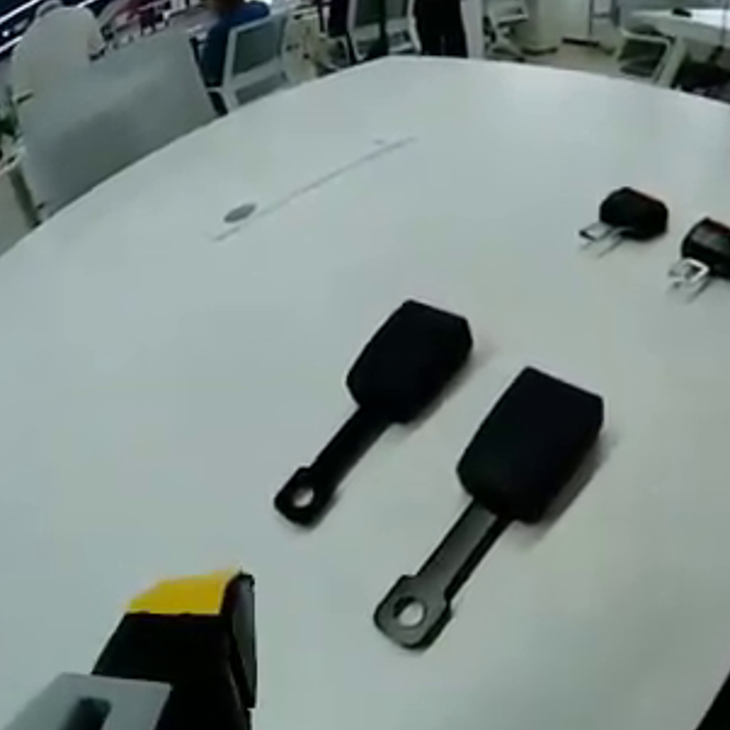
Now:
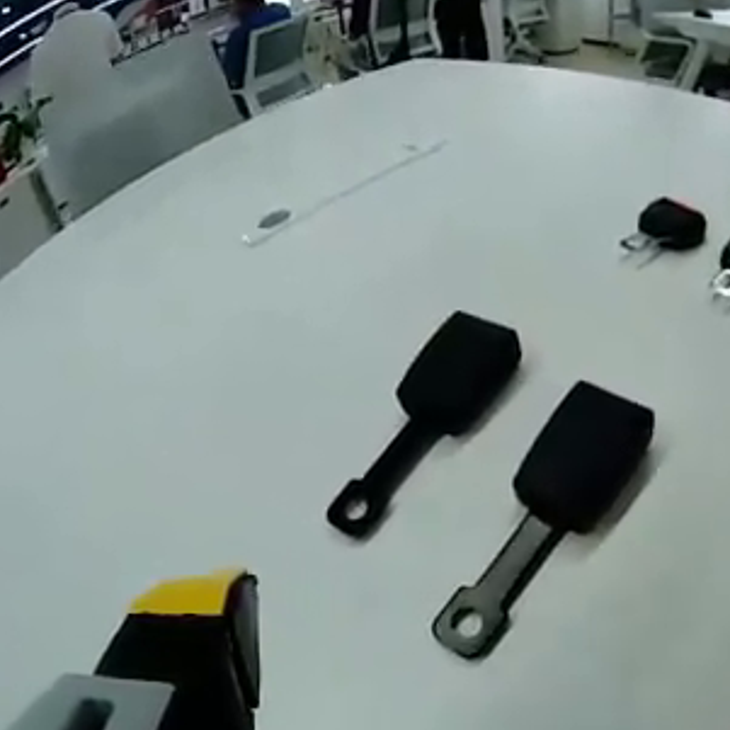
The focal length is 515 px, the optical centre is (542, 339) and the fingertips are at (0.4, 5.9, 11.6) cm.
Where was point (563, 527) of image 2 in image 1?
[509, 516]
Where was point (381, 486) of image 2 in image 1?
[329, 473]
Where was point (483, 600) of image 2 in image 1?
[426, 589]
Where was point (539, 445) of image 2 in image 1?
[484, 432]
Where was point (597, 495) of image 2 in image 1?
[545, 483]
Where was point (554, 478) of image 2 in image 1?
[499, 466]
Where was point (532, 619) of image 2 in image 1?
[476, 608]
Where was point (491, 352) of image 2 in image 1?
[441, 340]
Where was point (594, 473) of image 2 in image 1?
[541, 460]
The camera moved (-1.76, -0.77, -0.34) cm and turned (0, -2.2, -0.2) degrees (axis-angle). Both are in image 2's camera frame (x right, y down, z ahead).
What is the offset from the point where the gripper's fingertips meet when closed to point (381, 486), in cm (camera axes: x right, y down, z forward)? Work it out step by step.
Same point in image 1: (329, 473)
Lens distortion: too large to triangulate
Depth by eye ~ 26.7 cm
Right of the camera ~ -8.8 cm
Down from the camera ~ 8.1 cm
Offset = (right, down, depth) - fingertips = (-8.8, 8.1, 26.7) - (0.4, 5.9, 11.6) = (-9.2, 2.2, 15.1) cm
Would the fingertips close on that exact spot? no
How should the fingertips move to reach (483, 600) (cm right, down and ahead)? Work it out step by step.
Same point in image 1: (426, 589)
Lens distortion: too large to triangulate
Depth by eye ~ 21.8 cm
Right of the camera ~ -2.7 cm
Down from the camera ~ 12.2 cm
Offset = (right, down, depth) - fingertips = (-2.7, 12.2, 21.8) - (0.4, 5.9, 11.6) = (-3.1, 6.3, 10.2) cm
Would the fingertips close on that exact spot? no
